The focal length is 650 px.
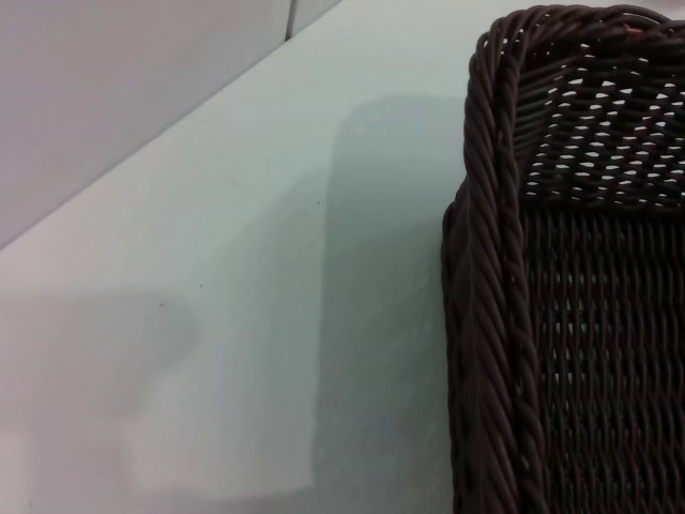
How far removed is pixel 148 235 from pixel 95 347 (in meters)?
0.055

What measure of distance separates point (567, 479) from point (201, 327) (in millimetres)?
166

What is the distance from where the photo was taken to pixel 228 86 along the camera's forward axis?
0.335 m

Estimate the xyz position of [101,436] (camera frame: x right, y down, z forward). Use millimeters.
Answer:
(-92, 70, 259)

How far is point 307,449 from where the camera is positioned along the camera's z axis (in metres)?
0.270

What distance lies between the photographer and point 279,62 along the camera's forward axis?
0.348 metres

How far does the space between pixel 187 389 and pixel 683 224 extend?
9.92 inches

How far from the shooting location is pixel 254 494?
26.0cm

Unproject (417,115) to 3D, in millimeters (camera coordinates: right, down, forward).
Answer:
(44, -78, 351)

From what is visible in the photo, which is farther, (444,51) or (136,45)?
(444,51)

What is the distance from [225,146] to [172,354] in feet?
0.353

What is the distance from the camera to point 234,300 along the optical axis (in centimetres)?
29.2

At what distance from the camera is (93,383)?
0.267m

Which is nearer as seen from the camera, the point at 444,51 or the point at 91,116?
the point at 91,116

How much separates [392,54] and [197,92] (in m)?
0.115

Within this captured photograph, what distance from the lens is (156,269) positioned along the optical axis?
291 millimetres

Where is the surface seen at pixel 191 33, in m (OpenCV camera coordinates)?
(-0.062, -0.097, 0.281)

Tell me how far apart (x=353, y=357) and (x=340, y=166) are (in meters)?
0.099

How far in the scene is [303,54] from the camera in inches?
13.93

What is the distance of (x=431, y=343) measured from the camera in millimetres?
300
